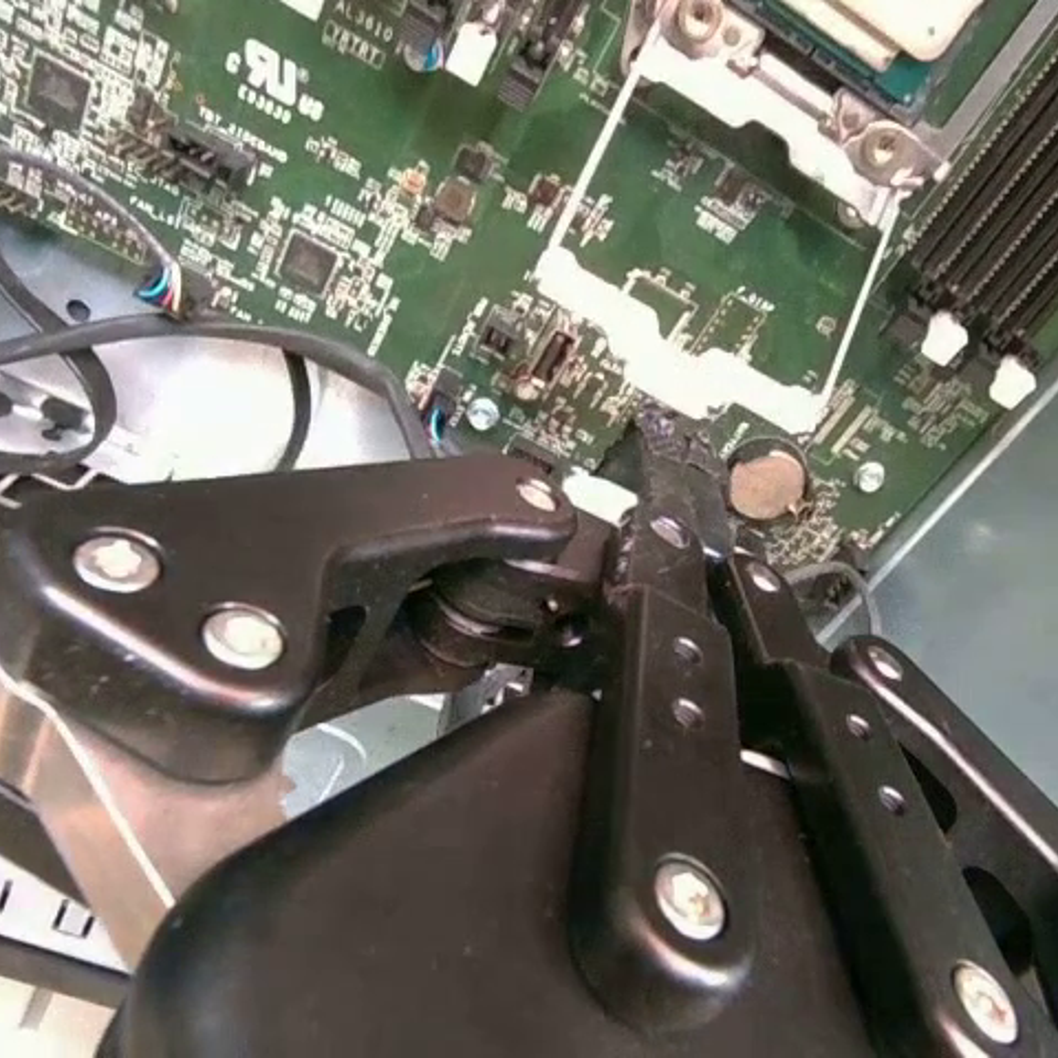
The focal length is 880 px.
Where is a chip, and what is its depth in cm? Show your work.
Pixel: (58, 93)
Edges: (44, 120), (70, 69)
Span in the image = sqrt((70 - 44)^2 + (120 - 69)^2) = 57 px
Real span: about 1.2 cm
Depth = focal length * real span / span in the image = 880 * 1.2 / 57 = 18.5 cm
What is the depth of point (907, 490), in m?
0.23
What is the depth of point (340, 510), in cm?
9.0
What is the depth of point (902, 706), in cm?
11.0
